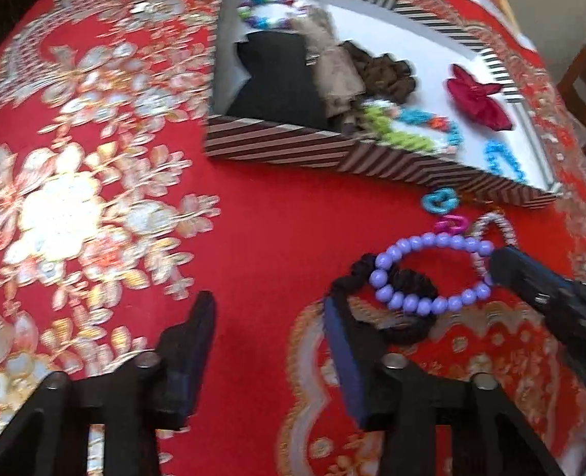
what is distance of the surface at (60,28) to the camera
Give it in metres.
Answer:
around 0.175m
Which of the surface at (505,324) and the surface at (379,261) is at the front, depth-wise?
Answer:
the surface at (379,261)
Compute the depth of the surface at (325,252) in camera coordinates. Give it in metres.
Answer:
around 0.176m
How far into the scene is the surface at (412,173), counting from the camera in metres?
Answer:
around 0.193m
